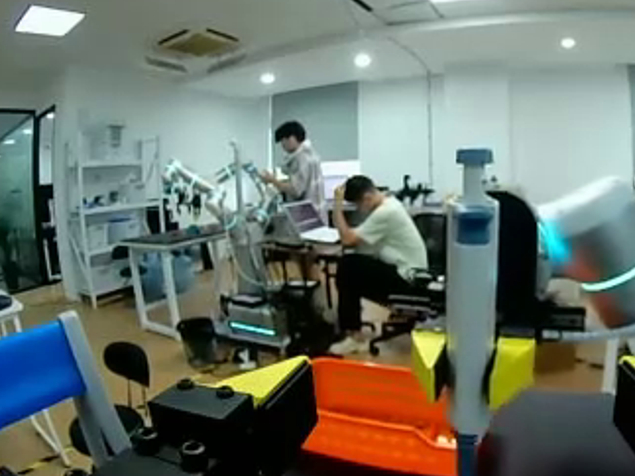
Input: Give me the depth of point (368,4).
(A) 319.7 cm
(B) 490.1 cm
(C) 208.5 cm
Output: (A) 319.7 cm
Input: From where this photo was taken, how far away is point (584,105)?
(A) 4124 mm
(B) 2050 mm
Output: (A) 4124 mm
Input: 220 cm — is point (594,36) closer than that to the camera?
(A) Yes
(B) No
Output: (B) No
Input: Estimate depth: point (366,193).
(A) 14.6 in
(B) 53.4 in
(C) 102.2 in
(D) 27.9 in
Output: (C) 102.2 in
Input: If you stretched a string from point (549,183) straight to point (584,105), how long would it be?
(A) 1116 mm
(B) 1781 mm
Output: (A) 1116 mm
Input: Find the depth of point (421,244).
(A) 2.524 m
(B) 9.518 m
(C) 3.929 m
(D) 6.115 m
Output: (A) 2.524 m
